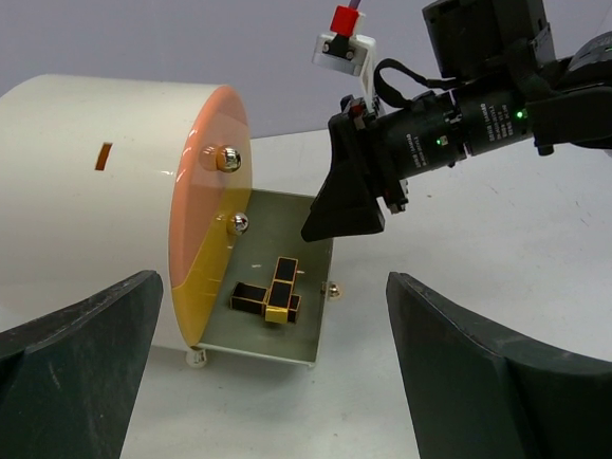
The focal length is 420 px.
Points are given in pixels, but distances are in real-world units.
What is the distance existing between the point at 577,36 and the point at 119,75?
2.735 feet

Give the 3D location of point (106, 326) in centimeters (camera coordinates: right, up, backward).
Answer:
(-5.1, -2.5, -10.4)

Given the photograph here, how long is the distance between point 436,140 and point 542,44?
0.298ft

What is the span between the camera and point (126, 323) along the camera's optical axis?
0.116m

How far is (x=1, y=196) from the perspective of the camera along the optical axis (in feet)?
0.902

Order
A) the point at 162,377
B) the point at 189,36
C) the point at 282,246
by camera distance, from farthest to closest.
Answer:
1. the point at 189,36
2. the point at 282,246
3. the point at 162,377

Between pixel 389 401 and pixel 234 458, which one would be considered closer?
pixel 234 458

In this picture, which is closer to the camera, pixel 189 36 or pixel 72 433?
pixel 72 433

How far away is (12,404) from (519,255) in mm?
609

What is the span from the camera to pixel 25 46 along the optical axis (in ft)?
1.726

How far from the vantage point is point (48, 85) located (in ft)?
1.050

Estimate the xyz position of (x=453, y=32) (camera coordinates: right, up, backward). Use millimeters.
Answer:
(101, 134, -287)

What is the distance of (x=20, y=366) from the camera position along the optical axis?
70mm

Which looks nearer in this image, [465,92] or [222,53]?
[465,92]

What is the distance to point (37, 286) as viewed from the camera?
303 millimetres

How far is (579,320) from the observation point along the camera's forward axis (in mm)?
503

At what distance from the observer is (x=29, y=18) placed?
50.7cm

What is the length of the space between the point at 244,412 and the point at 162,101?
292 millimetres

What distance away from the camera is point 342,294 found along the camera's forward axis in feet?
1.659

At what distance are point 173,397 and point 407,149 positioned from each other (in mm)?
317

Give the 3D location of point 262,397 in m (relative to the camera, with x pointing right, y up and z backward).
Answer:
(-0.043, -0.167, -0.408)

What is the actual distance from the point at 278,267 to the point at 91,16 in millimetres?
415

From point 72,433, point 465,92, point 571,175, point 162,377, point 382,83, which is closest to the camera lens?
point 72,433
